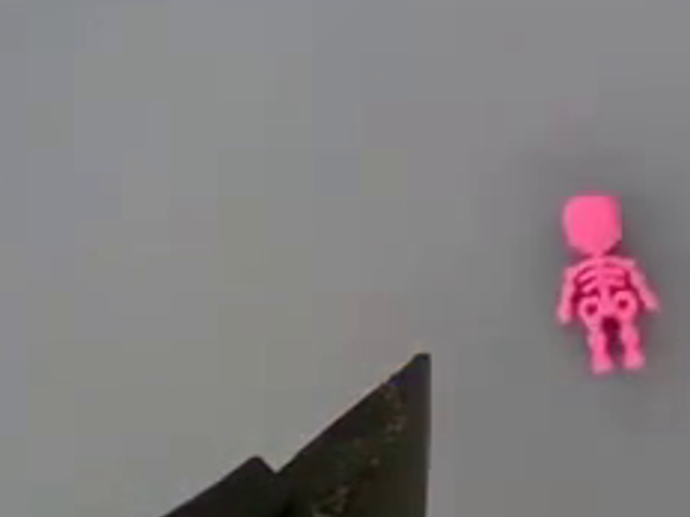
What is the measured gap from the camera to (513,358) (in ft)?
0.65

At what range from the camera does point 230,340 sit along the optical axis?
21.4cm

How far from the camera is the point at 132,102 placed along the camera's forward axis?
0.22 m

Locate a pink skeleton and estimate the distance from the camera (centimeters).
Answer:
(602, 280), 18.3 centimeters

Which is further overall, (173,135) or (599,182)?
(173,135)

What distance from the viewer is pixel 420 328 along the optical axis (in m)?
0.20

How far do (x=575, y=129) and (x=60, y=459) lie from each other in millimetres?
135

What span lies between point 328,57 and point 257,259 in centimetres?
4.6

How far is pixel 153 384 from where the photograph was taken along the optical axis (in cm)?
21.9

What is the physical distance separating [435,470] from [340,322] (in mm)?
37

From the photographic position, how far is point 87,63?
0.722 ft

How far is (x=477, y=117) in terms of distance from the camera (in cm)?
19.8

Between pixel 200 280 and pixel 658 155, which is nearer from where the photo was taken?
pixel 658 155

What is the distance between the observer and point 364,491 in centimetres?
7.1

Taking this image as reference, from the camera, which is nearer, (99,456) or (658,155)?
(658,155)

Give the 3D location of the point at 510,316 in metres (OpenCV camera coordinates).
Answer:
(0.034, 0.012, 0.198)

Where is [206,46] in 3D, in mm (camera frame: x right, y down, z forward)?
(-29, -46, 213)

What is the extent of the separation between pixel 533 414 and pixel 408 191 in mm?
53
